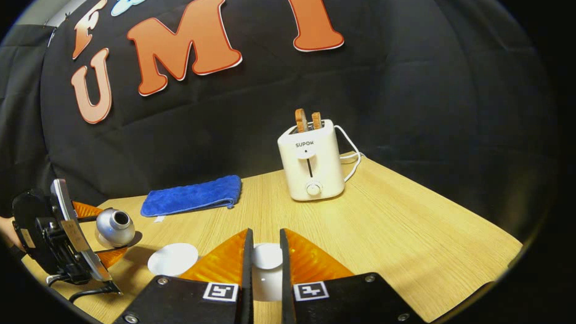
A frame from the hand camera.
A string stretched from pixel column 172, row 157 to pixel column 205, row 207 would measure 10.4 inches.
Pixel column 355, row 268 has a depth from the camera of 8.4 inches.
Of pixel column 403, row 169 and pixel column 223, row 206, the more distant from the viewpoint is pixel column 403, row 169.
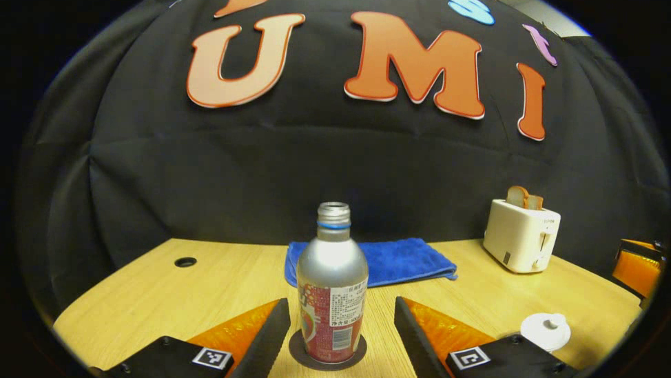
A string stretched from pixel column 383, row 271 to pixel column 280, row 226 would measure 10.0 inches.
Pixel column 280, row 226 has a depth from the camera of 19.1 inches.
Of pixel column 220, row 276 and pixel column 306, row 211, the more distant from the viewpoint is pixel column 306, row 211.
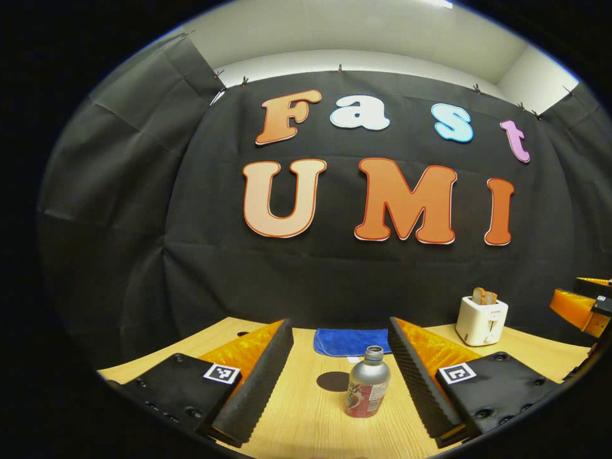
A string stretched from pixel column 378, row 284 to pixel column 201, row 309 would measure 29.3 inches.
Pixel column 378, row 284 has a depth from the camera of 25.3 inches.
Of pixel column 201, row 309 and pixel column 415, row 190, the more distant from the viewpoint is pixel column 201, row 309.
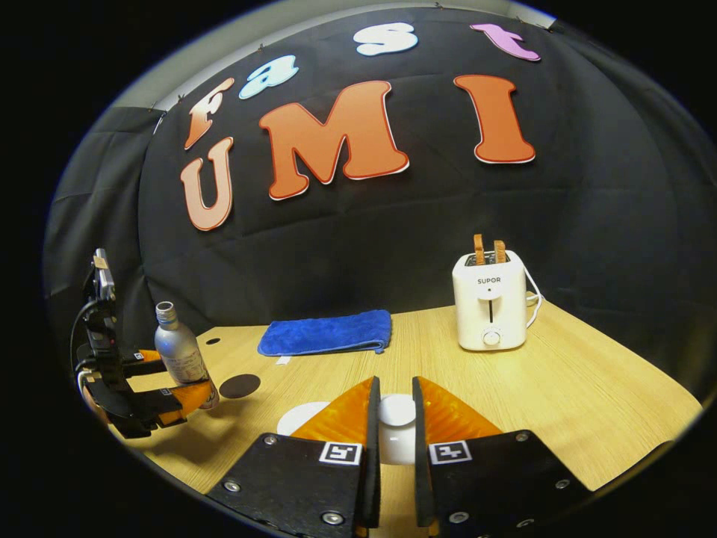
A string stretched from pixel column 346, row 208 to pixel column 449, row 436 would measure 21.9 inches.
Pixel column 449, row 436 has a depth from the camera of 2.8 inches.
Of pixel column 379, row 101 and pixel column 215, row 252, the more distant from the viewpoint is pixel column 215, row 252.
